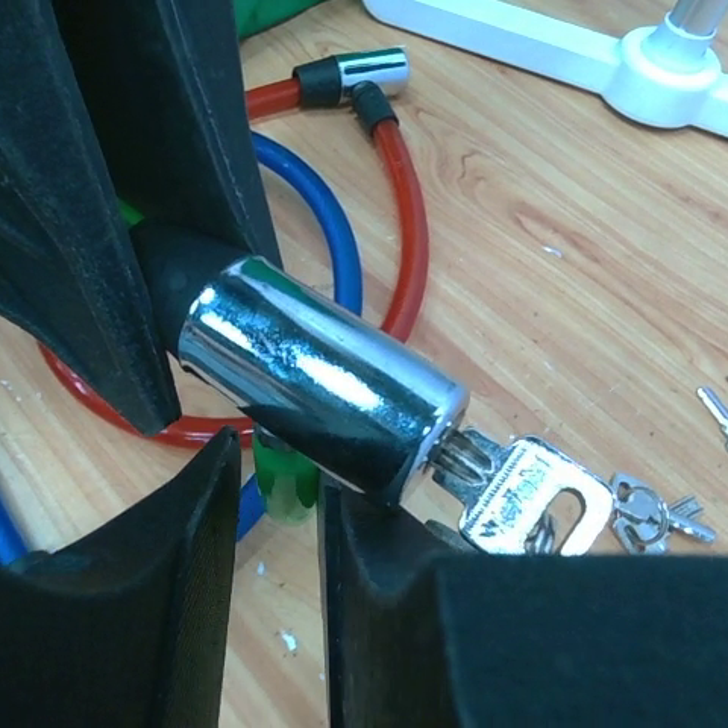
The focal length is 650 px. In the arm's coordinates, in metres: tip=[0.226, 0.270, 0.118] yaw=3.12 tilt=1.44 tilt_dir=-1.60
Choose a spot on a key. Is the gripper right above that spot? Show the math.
Key: at (507, 478)
Going straight down, the gripper lands at: (280, 445)
Error right in the picture ≈ 0.030 m
Error up in the picture ≈ -0.029 m
Picture right, in the arm's axes = (cos(yaw), sin(yaw)) = (cos(3.12), sin(3.12)) = (-1.000, 0.022)
Picture up, in the arm's axes = (-sin(yaw), cos(yaw)) = (-0.022, -1.000)
Move = error right · picture right + error up · picture up = 0.030 · (-1.000, 0.022) + (-0.029) · (-0.022, -1.000) = (-0.029, 0.030) m
Target = tip + move = (0.226, 0.270) + (-0.029, 0.030) = (0.197, 0.300) m
Length of the move = √((-0.029)² + 0.030²) = 0.042 m
Lined up (within 0.02 m)? 0.042 ≥ 0.02, so no
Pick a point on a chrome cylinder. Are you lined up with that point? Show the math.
Chrome cylinder: at (314, 372)
Going straight down, the gripper lands at: (280, 445)
Error right in the picture ≈ 0.002 m
Error up in the picture ≈ -0.017 m (measured parallel to the ground, though from here the point appears above the landing spot)
Picture right, in the arm's axes = (cos(yaw), sin(yaw)) = (cos(3.12), sin(3.12)) = (-1.000, 0.022)
Picture up, in the arm's axes = (-sin(yaw), cos(yaw)) = (-0.022, -1.000)
Move = error right · picture right + error up · picture up = 0.002 · (-1.000, 0.022) + (-0.017) · (-0.022, -1.000) = (-0.002, 0.017) m
Target = tip + move = (0.226, 0.270) + (-0.002, 0.017) = (0.224, 0.287) m
Length of the move = √((-0.002)² + 0.017²) = 0.017 m
Lined up (within 0.02 m)? 0.017 < 0.02, so yes
